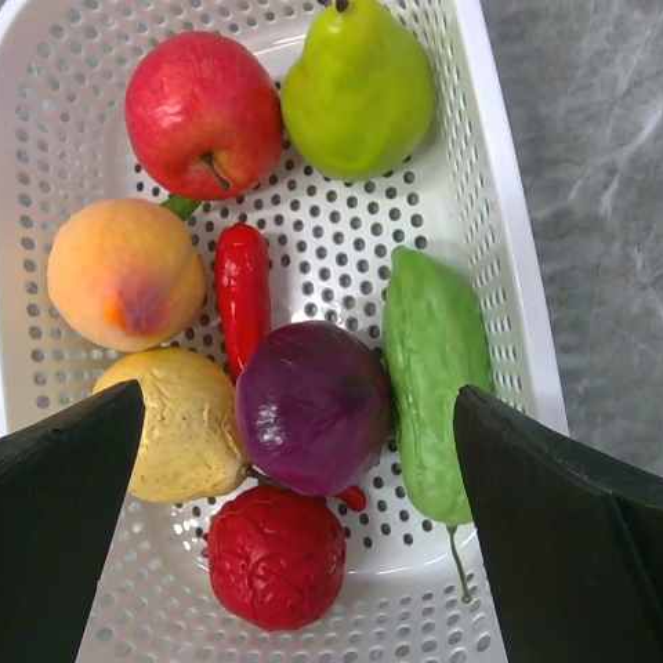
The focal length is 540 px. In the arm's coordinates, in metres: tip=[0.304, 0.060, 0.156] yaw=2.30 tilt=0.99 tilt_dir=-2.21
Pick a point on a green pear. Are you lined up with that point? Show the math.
Green pear: pixel (359, 89)
Going straight down, the gripper lands at: (363, 388)
Error right in the picture ≈ 0.003 m
Error up in the picture ≈ 0.125 m
Picture right, in the arm's axes = (cos(yaw), sin(yaw)) = (cos(2.30), sin(2.30)) = (-0.666, 0.746)
Picture up, in the arm's axes = (-sin(yaw), cos(yaw)) = (-0.746, -0.666)
Move = error right × picture right + error up × picture up = 0.003 × (-0.666, 0.746) + 0.125 × (-0.746, -0.666) = (-0.095, -0.081) m
Goal = tip + move = (0.304, 0.060) + (-0.095, -0.081) = (0.209, -0.021) m
Length of the move = √((-0.095)² + (-0.081)²) = 0.125 m
Lined up (within 0.02 m)? 0.125 ≥ 0.02, so no
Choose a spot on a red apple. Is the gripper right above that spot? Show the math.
Red apple: pixel (202, 104)
Going straight down, the gripper lands at: (363, 388)
Error right in the picture ≈ -0.069 m
Error up in the picture ≈ 0.127 m
Picture right, in the arm's axes = (cos(yaw), sin(yaw)) = (cos(2.30), sin(2.30)) = (-0.666, 0.746)
Picture up, in the arm's axes = (-sin(yaw), cos(yaw)) = (-0.746, -0.666)
Move = error right × picture right + error up × picture up = -0.069 × (-0.666, 0.746) + 0.127 × (-0.746, -0.666) = (-0.049, -0.136) m
Goal = tip + move = (0.304, 0.060) + (-0.049, -0.136) = (0.255, -0.076) m
Length of the move = √((-0.049)² + (-0.136)²) = 0.145 m
Lined up (within 0.02 m)? 0.145 ≥ 0.02, so no
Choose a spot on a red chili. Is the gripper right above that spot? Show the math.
Red chili: pixel (242, 249)
Going straight down, the gripper lands at: (363, 388)
Error right in the picture ≈ -0.068 m
Error up in the picture ≈ 0.070 m
Picture right, in the arm's axes = (cos(yaw), sin(yaw)) = (cos(2.30), sin(2.30)) = (-0.666, 0.746)
Picture up, in the arm's axes = (-sin(yaw), cos(yaw)) = (-0.746, -0.666)
Move = error right × picture right + error up × picture up = -0.068 × (-0.666, 0.746) + 0.070 × (-0.746, -0.666) = (-0.007, -0.097) m
Goal = tip + move = (0.304, 0.060) + (-0.007, -0.097) = (0.297, -0.037) m
Length of the move = √((-0.007)² + (-0.097)²) = 0.097 m
Lined up (within 0.02 m)? 0.097 ≥ 0.02, so no
